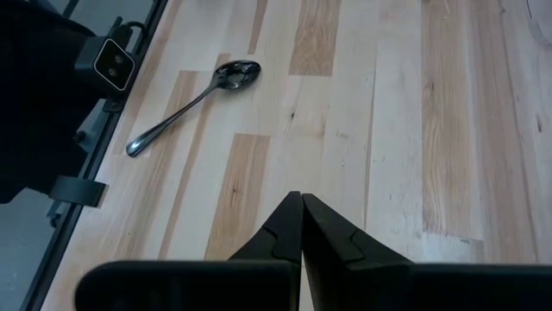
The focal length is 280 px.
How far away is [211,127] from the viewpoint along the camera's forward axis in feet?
0.956

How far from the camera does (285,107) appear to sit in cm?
28.6

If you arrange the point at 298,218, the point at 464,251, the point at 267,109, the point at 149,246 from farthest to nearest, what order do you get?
the point at 267,109 > the point at 149,246 > the point at 464,251 > the point at 298,218

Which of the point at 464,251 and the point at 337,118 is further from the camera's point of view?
the point at 337,118

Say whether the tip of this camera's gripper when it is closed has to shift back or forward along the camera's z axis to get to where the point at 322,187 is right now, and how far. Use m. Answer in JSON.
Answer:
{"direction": "forward", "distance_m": 0.141}

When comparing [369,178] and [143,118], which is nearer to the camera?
[369,178]

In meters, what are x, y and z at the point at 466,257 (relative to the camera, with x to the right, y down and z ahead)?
(0.146, 0.077, 0.212)

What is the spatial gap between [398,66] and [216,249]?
250 millimetres

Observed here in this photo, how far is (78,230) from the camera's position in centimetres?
27.2

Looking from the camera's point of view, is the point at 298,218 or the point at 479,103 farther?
the point at 479,103

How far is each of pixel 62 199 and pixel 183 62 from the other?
0.637 feet

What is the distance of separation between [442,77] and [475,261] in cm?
16.9

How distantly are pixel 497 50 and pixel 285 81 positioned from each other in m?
0.211

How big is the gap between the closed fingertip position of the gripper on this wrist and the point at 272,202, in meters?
0.146

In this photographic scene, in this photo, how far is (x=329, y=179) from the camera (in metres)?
0.252

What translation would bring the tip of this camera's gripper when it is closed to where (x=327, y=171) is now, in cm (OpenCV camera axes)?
(3.6, -0.6, 14.6)

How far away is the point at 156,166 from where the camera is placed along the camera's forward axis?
0.285 m

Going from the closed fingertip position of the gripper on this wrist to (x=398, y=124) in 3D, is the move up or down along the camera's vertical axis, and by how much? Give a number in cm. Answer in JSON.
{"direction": "up", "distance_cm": 4.9}

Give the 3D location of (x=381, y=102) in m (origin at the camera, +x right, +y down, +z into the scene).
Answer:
(0.103, -0.054, 0.272)

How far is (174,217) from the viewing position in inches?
10.30

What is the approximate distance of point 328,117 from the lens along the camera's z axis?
10.81 inches

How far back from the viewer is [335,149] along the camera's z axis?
0.856 ft

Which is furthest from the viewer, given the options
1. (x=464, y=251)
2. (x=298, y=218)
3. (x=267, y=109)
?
(x=267, y=109)

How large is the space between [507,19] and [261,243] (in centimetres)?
36.2

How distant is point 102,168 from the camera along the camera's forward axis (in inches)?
11.57

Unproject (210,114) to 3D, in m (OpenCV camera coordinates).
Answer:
(-0.070, -0.046, 0.298)

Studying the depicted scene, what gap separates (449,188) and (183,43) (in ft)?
1.075
